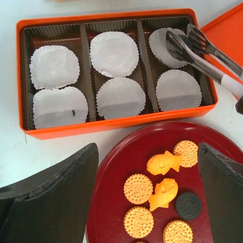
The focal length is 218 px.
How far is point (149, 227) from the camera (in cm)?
35.0
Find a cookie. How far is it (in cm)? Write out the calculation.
Position in the image: (138, 189)
Edges: (129, 201), (146, 176)
Size in pixels = √((146 - 129)² + (201 - 176)²) = 30 px
Physical size ≈ 4.9 cm
Distance = focal length · physical size / size in pixels = 218 · 4.9 / 30 = 35.6 cm
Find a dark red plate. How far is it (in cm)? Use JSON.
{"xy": [137, 152], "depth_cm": 38.4}
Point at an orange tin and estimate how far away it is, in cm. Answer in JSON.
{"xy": [112, 126], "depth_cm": 36.8}
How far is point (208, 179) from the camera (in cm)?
12.2
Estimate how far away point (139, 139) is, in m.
0.390
